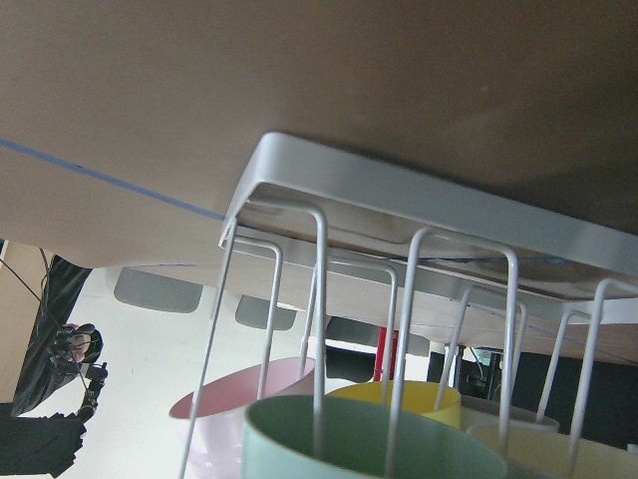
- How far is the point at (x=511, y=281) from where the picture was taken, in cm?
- 17.3 cm.
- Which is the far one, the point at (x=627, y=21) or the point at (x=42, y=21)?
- The point at (x=42, y=21).
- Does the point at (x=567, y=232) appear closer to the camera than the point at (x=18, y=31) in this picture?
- No.
